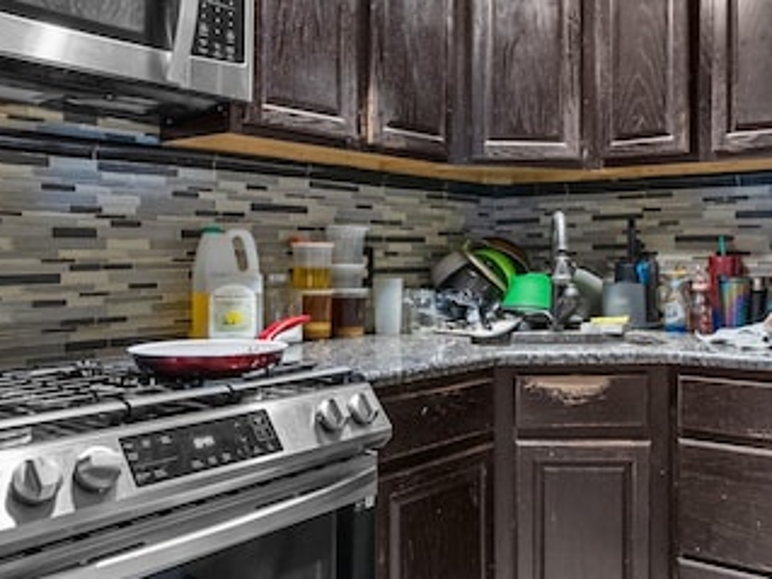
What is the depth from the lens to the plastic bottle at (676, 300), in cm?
253.2
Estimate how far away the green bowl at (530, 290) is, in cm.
251.8
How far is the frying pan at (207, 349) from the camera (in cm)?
153.9
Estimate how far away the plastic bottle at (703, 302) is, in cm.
245.1
